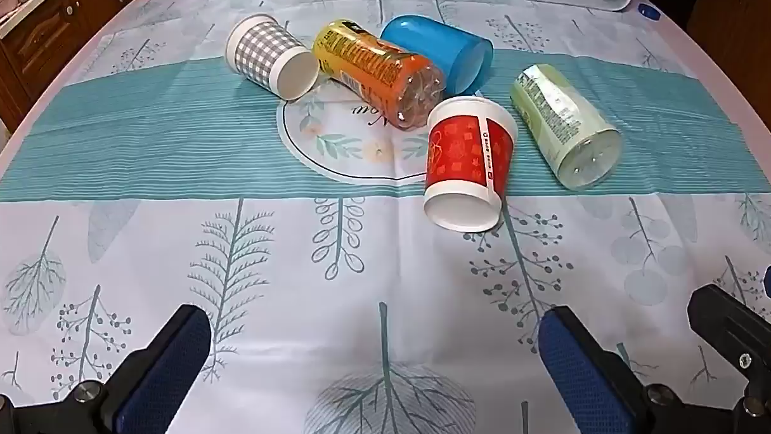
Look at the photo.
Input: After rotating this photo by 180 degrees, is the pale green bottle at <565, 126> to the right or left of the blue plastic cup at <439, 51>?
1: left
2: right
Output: 1
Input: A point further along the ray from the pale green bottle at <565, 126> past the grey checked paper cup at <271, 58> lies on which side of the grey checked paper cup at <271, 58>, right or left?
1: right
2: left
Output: 2
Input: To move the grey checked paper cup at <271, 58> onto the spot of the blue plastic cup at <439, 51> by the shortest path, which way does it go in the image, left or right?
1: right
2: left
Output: 1
